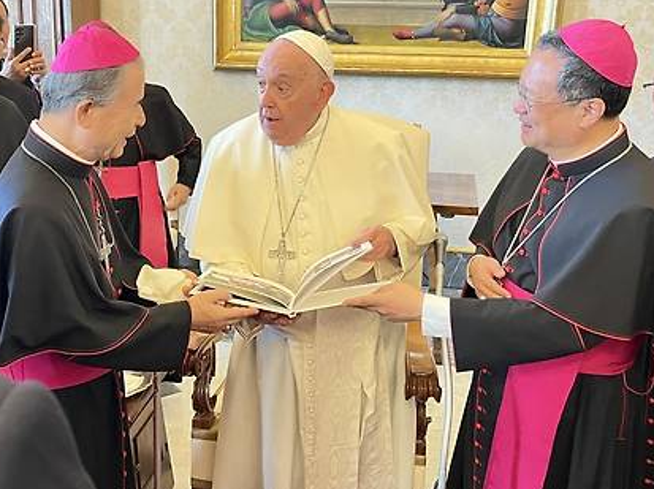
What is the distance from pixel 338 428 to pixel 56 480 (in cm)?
180

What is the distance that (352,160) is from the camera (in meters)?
2.29

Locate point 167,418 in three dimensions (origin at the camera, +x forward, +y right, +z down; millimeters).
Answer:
(3769, -770, 836)

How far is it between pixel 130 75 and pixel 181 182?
87.5 inches

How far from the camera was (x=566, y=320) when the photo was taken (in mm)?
1893

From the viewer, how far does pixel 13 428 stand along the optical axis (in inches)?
17.8

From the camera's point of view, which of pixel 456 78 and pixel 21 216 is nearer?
pixel 21 216

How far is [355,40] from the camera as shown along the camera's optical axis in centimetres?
481

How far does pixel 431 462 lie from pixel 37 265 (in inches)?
89.9

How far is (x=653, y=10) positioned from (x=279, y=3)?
216 cm

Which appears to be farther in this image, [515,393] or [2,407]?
[515,393]

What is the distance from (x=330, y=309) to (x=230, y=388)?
1.29ft

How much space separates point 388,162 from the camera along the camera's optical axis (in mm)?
2296

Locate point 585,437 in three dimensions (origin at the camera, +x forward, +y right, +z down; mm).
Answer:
(2026, 636, 477)

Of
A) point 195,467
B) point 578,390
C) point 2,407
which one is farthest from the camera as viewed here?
point 195,467

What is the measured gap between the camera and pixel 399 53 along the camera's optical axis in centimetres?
477

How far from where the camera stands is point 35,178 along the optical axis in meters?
1.77

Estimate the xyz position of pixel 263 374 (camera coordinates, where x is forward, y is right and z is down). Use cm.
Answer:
(226, -18, 37)

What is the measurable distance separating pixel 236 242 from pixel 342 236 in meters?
0.31

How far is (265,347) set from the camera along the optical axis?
7.39 feet

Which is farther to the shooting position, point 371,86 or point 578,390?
point 371,86

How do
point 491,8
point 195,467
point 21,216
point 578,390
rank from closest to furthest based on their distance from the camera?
1. point 21,216
2. point 578,390
3. point 195,467
4. point 491,8

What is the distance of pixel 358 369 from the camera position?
87.4 inches
